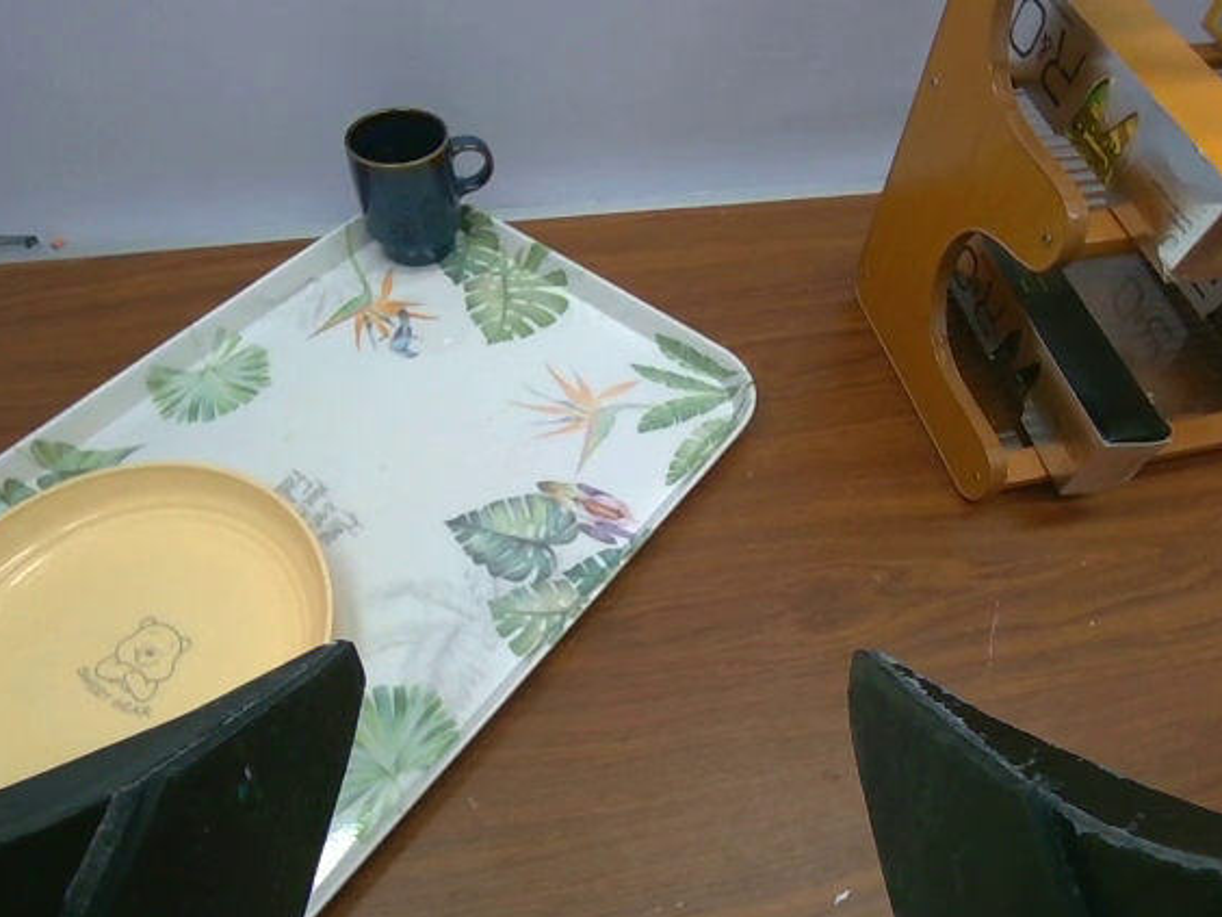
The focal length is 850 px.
In the frame, the dark mug at (401, 150) relative to the yellow plate at (111, 605) is on the right.
The way the leaf-patterned tray at (484, 423) must go, vertically in the frame, to land at the yellow plate at (111, 605) is down.
The leaf-patterned tray at (484, 423) sits, compared with the yellow plate at (111, 605), to the right in the photo.
